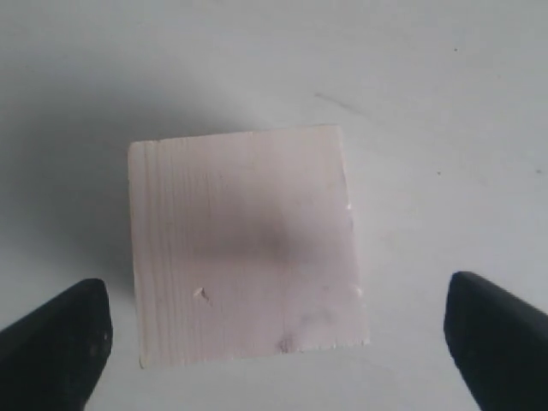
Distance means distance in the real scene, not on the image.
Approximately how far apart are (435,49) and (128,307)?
8.87 inches

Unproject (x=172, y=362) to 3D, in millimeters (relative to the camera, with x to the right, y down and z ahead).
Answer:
(-34, 60, 146)

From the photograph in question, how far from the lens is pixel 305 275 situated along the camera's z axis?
151 millimetres

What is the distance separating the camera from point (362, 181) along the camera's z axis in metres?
0.237

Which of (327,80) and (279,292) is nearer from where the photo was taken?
(279,292)

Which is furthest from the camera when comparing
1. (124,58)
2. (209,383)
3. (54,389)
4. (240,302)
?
(124,58)

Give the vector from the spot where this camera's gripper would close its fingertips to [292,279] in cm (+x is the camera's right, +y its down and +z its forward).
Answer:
(0.6, -0.1, 3.1)

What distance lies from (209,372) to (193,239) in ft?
0.345

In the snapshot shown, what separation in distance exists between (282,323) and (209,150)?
0.068 metres

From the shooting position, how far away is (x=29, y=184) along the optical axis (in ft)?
0.764

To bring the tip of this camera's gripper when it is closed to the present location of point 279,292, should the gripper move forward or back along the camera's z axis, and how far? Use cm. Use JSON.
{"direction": "forward", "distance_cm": 3.0}

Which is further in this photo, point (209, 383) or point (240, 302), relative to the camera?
point (209, 383)

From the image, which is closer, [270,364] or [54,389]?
[54,389]

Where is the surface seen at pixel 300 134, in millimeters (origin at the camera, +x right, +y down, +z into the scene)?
(11, -20, 159)

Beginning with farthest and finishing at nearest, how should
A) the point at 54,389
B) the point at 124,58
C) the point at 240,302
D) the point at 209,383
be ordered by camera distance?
the point at 124,58 > the point at 209,383 > the point at 240,302 > the point at 54,389

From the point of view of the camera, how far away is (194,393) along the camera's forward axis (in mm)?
221

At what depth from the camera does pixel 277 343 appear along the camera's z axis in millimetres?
148

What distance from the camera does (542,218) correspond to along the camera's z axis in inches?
9.34

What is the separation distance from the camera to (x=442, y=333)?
22.8cm

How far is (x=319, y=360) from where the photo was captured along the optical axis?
0.225 metres

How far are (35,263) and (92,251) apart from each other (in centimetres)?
3.0

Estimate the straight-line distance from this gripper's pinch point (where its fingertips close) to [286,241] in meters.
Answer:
0.036

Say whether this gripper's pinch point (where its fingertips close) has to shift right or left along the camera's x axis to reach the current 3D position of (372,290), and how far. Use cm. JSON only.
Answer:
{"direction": "right", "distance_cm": 5.3}

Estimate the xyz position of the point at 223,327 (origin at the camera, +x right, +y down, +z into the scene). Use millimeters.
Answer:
(-17, 49, 148)

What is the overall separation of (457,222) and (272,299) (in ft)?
0.445

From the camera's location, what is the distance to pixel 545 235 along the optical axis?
0.775ft

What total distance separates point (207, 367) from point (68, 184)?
0.408ft
